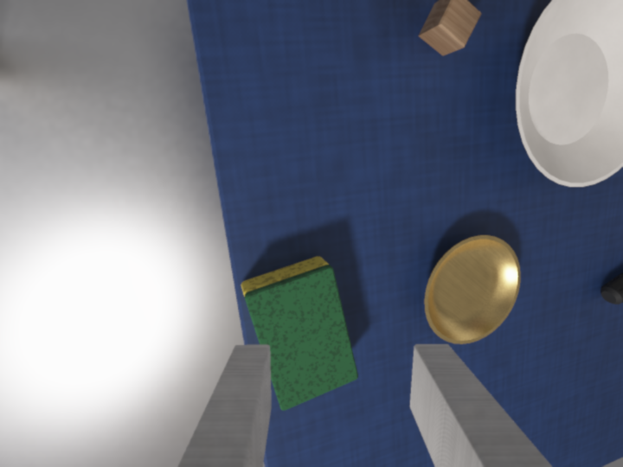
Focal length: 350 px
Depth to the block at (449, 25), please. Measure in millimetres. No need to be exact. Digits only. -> 210
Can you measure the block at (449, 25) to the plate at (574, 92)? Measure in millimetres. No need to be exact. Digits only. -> 137
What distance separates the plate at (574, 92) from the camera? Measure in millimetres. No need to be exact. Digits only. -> 272
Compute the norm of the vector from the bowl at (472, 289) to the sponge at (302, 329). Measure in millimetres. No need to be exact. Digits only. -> 153
